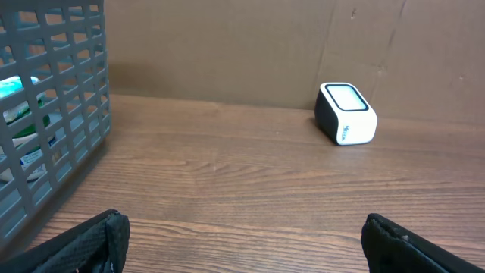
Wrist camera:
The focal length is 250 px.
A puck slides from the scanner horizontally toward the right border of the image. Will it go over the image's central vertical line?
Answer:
no
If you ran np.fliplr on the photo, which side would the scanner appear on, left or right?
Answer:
left
